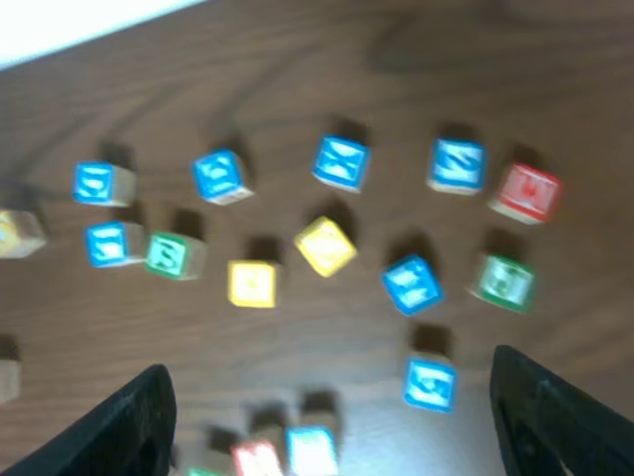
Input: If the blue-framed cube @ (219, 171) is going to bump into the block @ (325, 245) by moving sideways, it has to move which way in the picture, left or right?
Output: Right
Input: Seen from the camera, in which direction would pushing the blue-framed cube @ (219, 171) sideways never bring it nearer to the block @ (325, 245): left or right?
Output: Left
